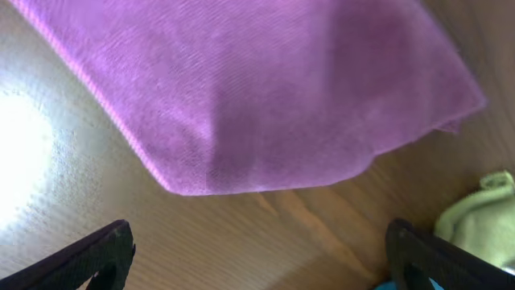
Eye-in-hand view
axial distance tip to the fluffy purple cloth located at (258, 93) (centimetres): 10.6
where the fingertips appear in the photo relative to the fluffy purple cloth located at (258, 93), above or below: below
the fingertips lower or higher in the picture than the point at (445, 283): higher
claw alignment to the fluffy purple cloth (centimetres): 0.2 to the right; 2.8 up
